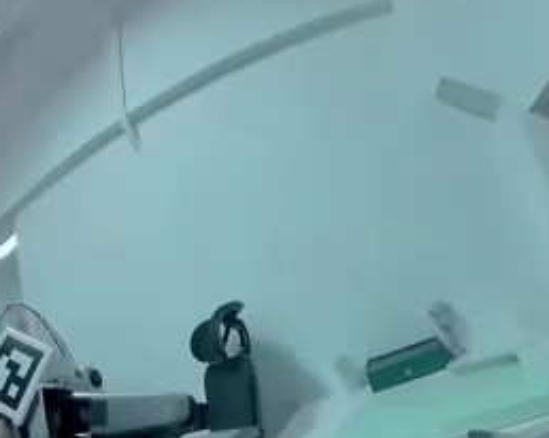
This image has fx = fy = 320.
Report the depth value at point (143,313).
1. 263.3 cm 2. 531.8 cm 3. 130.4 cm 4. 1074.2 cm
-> 3
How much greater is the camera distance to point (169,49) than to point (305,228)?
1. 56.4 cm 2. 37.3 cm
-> 2
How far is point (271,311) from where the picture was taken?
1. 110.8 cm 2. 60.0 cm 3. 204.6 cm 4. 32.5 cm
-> 1
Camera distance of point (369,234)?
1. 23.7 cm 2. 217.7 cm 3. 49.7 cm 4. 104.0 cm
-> 4
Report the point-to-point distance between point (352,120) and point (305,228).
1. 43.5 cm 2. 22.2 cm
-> 1
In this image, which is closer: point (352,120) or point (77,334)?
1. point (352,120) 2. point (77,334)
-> 1
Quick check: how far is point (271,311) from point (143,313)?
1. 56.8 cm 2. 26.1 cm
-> 1
